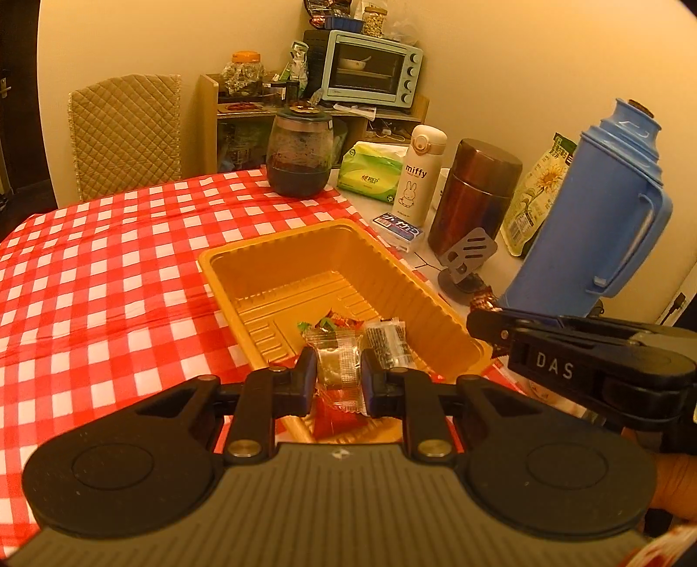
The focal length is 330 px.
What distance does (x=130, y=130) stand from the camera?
2.911ft

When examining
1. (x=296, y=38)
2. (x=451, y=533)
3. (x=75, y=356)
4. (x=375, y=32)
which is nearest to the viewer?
(x=451, y=533)

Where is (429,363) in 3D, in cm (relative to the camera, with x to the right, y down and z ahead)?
(10.3, 10.1, 35.1)

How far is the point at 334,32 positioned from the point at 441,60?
0.465 metres

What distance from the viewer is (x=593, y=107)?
626 mm

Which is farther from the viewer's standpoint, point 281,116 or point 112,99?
point 112,99

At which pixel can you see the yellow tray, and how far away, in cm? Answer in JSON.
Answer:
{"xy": [244, 257], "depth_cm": 36.6}

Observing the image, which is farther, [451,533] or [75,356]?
[75,356]

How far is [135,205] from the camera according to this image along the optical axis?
51.7cm

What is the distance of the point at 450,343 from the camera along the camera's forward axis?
12.98 inches

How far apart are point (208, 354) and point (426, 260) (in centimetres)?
36.2

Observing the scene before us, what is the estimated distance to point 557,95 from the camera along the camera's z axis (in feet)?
2.362

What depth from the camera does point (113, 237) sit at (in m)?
0.430

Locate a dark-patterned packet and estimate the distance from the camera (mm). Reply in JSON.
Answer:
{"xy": [387, 344], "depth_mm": 333}

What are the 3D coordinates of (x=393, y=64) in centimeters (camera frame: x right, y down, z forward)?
(22.6, -87.9, 114.1)

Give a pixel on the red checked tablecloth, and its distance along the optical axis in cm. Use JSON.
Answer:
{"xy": [109, 261], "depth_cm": 39.4}

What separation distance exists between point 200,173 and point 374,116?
74.6 cm

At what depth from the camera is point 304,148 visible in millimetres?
541

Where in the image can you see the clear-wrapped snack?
(337, 364)

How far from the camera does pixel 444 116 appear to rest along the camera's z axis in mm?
1183

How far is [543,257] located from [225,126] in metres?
1.323

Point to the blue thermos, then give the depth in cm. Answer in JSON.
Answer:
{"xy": [587, 227], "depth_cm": 28.8}
